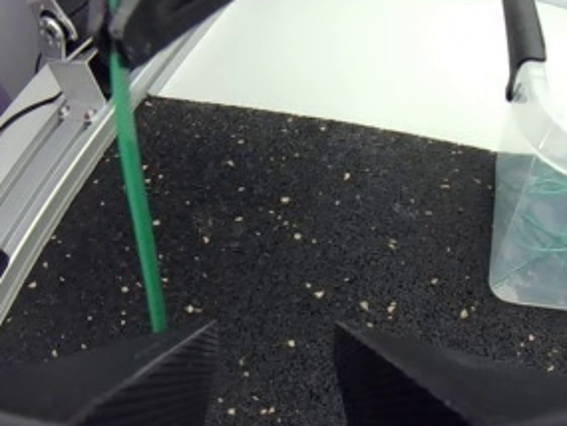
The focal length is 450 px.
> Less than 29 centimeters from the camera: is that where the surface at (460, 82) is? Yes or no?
No.
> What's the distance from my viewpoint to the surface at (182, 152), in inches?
15.8 inches.
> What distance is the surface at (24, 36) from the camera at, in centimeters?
126.7 centimeters.
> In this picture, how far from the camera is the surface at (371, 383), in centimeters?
7.5 centimeters.
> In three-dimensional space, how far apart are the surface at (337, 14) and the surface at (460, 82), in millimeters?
191 millimeters.
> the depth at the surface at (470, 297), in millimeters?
290 millimeters.
